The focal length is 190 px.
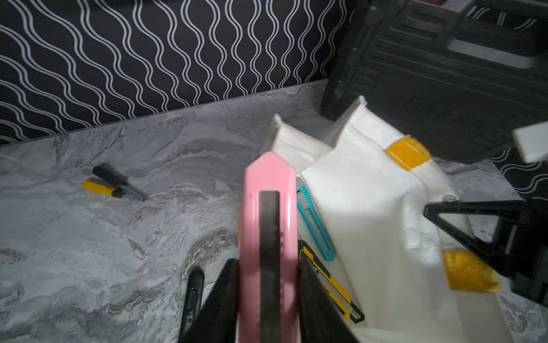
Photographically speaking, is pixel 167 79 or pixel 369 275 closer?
pixel 369 275

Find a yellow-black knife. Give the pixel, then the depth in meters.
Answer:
(331,285), 0.340 meters

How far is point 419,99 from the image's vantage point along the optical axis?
0.344 m

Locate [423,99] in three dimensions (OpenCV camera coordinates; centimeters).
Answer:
(27.2, -10.6, 34.1)

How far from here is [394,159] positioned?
9.49 inches

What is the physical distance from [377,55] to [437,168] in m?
0.194

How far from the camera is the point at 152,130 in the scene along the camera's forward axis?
1.516 ft

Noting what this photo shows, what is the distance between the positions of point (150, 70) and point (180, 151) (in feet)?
0.568

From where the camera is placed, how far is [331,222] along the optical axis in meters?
0.368

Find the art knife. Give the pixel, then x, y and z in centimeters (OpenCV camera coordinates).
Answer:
(269, 177), at (0.0, 0.7, 9.2)

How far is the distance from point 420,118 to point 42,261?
2.434ft

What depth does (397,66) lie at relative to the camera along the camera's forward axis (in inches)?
12.41

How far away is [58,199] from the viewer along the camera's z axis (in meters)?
0.388

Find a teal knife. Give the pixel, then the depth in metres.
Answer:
(316,221), 0.383 metres

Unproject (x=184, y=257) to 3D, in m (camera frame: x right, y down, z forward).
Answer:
(-0.160, 0.164, 0.356)

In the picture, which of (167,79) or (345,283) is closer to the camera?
(345,283)

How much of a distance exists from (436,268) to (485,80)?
270 mm

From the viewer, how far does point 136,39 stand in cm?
36.4

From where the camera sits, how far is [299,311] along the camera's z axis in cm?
7.9

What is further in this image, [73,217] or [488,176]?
[488,176]
